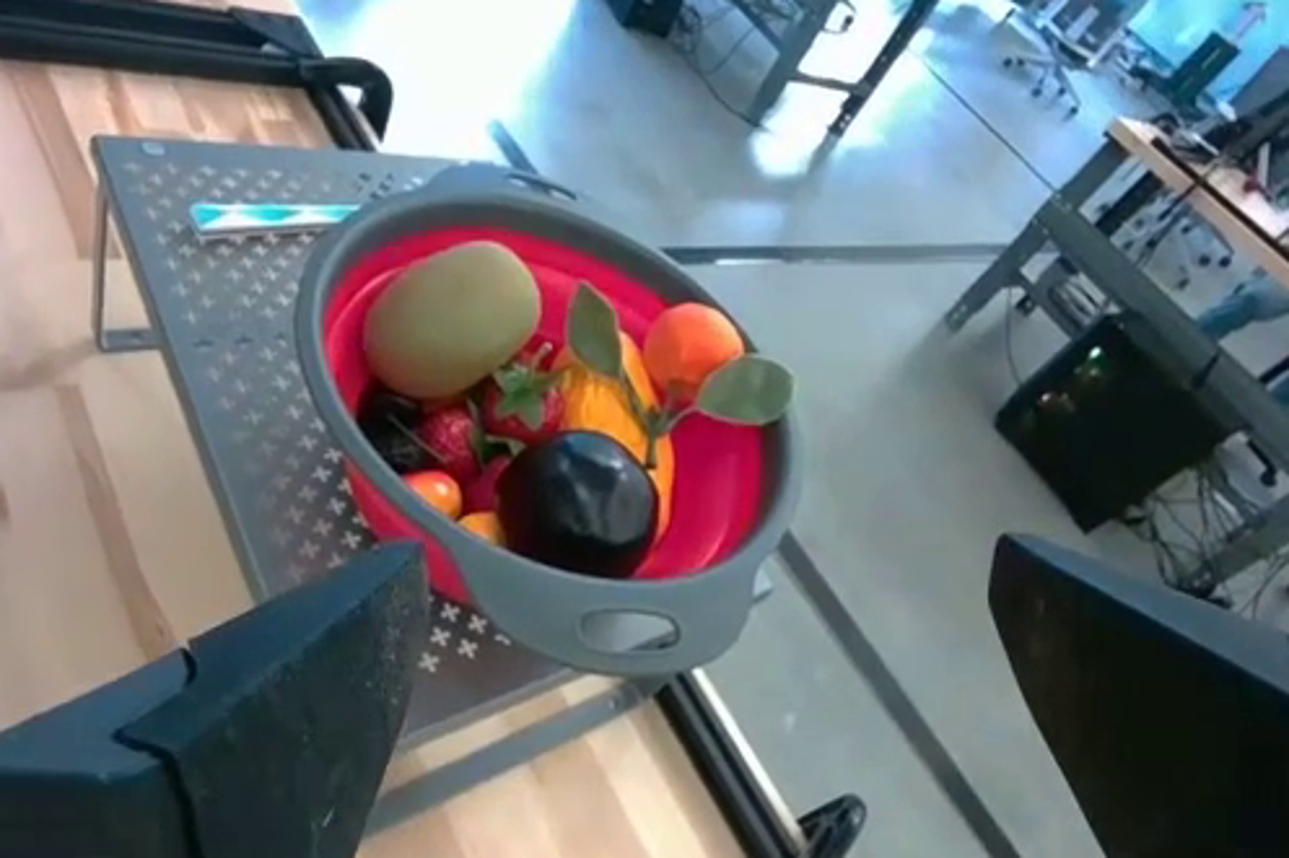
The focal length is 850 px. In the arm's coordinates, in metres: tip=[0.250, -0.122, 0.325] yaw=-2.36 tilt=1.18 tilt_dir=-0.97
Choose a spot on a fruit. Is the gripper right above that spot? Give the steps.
Fruit: pixel (452, 322)
Going straight down, the gripper lands: below the image
Offset right in the image ≈ -0.037 m
Offset up in the image ≈ 0.188 m
Image right, in the arm's axes = (cos(yaw), sin(yaw)) = (cos(-2.36), sin(-2.36)) = (-0.710, -0.704)
Image up, in the arm's axes = (-sin(yaw), cos(yaw)) = (0.704, -0.710)
Move = offset right × image right + offset up × image up = -0.037 × (-0.710, -0.704) + 0.188 × (0.704, -0.710) = (0.159, -0.107) m
New position = tip + move = (0.250, -0.122) + (0.159, -0.107) = (0.409, -0.229) m
Distance to move = √(0.159² + (-0.107)²) = 0.192 m
Lined up (within 0.02 m)? 0.192 ≥ 0.02, so no
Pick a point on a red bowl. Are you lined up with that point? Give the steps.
Red bowl: pixel (717, 447)
Going straight down, the gripper lands: below the image
Offset right in the image ≈ 0.081 m
Offset up in the image ≈ 0.188 m
Image right, in the arm's axes = (cos(yaw), sin(yaw)) = (cos(-2.36), sin(-2.36)) = (-0.710, -0.704)
Image up, in the arm's axes = (-sin(yaw), cos(yaw)) = (0.704, -0.710)
Move = offset right × image right + offset up × image up = 0.081 × (-0.710, -0.704) + 0.188 × (0.704, -0.710) = (0.075, -0.191) m
New position = tip + move = (0.250, -0.122) + (0.075, -0.191) = (0.325, -0.313) m
Distance to move = √(0.075² + (-0.191)²) = 0.205 m
Lined up (within 0.02 m)? 0.205 ≥ 0.02, so no
